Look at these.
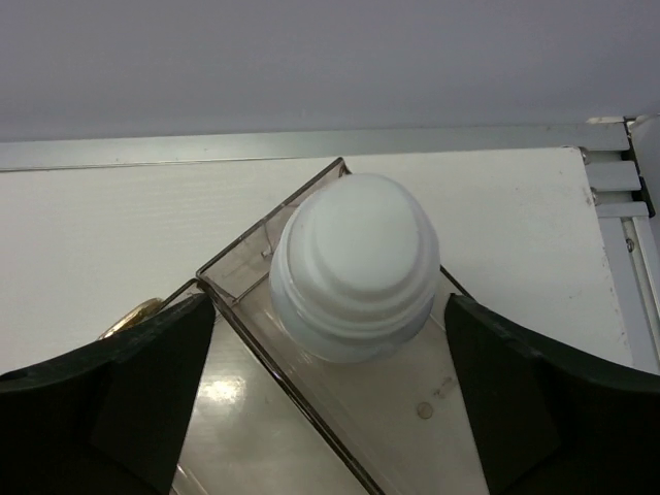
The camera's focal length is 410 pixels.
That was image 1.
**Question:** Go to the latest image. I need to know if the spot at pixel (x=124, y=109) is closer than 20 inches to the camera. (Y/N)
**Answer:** Y

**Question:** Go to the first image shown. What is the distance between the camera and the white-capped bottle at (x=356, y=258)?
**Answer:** about 2.7 inches

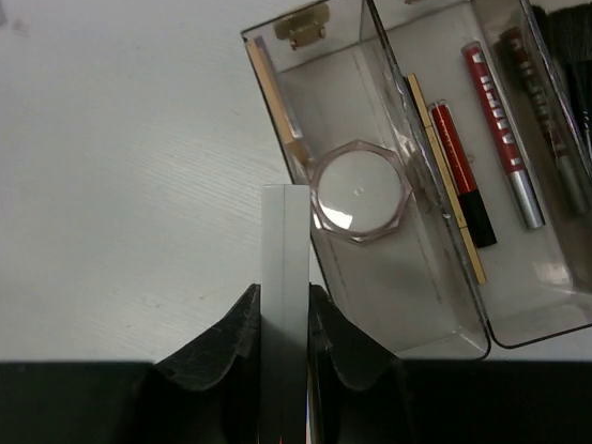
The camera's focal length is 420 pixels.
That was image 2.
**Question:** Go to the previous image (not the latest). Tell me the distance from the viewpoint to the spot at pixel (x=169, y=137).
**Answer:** about 10.2 inches

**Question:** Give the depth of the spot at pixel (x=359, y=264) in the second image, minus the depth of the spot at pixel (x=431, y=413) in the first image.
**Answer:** 3.7 inches

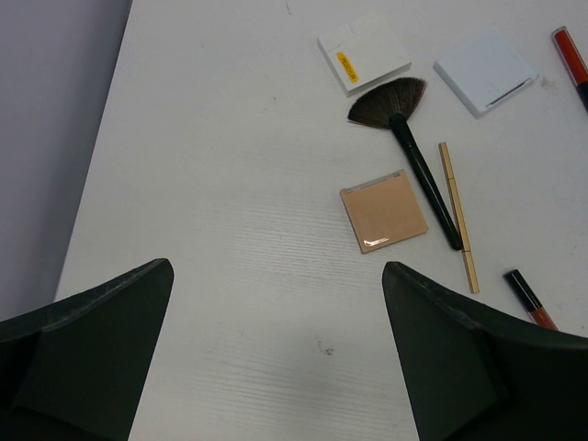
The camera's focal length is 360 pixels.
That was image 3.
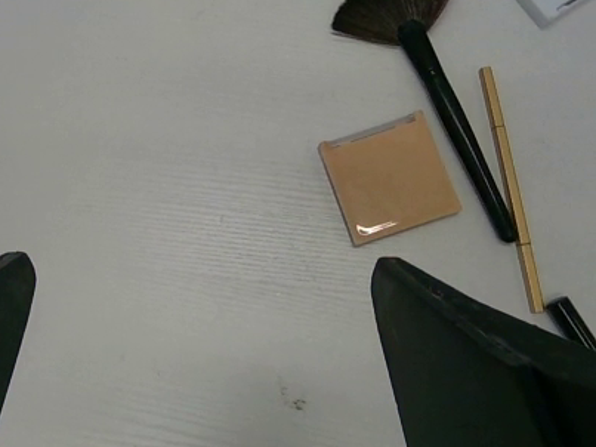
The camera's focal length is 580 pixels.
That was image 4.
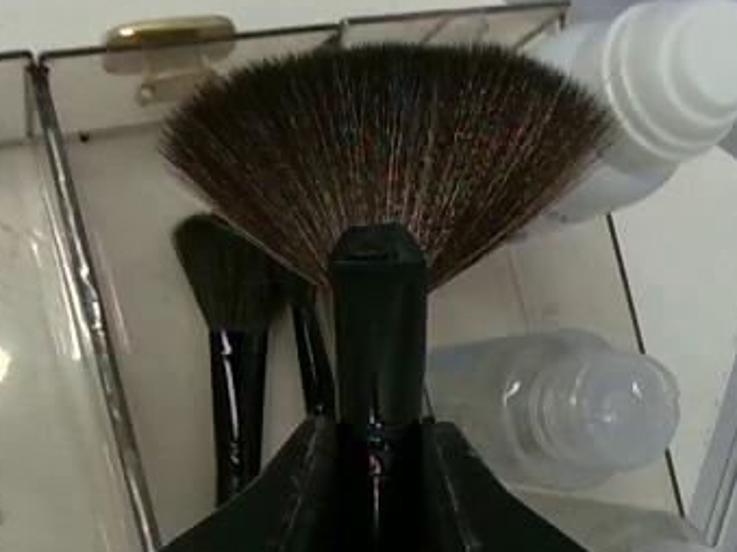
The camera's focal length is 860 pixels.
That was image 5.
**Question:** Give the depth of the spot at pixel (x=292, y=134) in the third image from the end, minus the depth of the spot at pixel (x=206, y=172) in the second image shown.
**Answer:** 2.5 inches

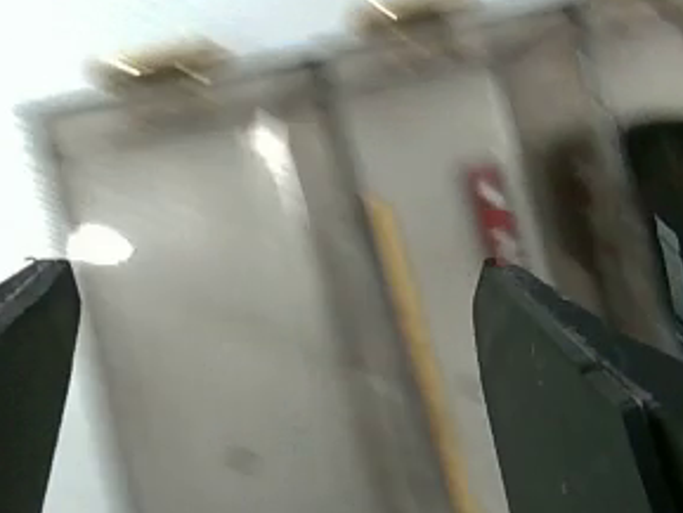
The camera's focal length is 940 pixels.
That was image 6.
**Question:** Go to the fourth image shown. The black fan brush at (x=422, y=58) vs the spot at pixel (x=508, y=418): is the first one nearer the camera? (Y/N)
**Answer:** N

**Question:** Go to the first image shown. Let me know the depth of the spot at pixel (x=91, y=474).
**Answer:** about 3.0 inches

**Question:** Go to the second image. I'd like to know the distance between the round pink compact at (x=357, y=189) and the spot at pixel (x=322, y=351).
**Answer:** about 7.9 inches

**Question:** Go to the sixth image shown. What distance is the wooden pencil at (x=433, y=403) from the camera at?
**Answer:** about 12.4 inches

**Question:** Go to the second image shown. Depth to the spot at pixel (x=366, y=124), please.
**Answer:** about 12.1 inches

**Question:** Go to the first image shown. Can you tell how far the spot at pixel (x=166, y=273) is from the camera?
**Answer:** about 8.9 inches

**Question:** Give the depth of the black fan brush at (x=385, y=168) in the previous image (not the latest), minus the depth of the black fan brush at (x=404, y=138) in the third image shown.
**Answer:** -8.1 inches

